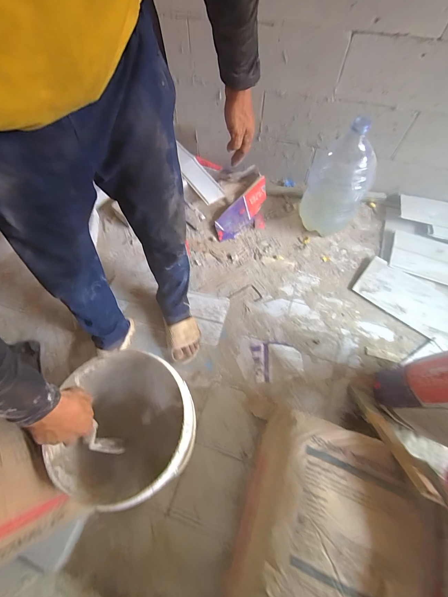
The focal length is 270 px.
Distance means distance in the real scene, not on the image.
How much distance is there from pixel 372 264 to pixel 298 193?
20.18 inches

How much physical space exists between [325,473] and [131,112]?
0.85m

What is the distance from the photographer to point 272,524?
592 mm

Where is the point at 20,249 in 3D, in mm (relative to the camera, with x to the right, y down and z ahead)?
(-453, -111, 587)

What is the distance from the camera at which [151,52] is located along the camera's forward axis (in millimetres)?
414

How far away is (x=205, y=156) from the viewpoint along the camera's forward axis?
144.9cm

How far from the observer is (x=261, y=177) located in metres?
1.31

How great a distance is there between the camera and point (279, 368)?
1010mm

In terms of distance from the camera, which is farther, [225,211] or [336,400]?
[225,211]

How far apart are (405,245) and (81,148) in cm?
134.4

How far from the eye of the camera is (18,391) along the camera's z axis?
337mm

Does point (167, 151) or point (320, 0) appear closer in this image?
point (167, 151)

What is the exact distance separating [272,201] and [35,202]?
112.4cm

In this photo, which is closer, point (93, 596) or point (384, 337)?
point (93, 596)

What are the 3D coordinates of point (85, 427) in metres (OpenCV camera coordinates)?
(-0.238, 0.220, 0.462)

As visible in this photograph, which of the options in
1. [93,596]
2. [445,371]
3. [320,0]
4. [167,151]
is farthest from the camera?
[320,0]

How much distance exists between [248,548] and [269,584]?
67 mm

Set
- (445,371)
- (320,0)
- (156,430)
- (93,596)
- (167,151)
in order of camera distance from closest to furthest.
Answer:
(167,151), (156,430), (445,371), (93,596), (320,0)

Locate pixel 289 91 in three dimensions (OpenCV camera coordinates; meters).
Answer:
(0.267, -0.841, 1.079)

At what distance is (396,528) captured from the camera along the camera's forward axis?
1.969ft

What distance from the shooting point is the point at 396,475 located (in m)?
0.66

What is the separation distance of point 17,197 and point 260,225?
1023mm

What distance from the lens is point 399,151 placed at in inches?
47.50
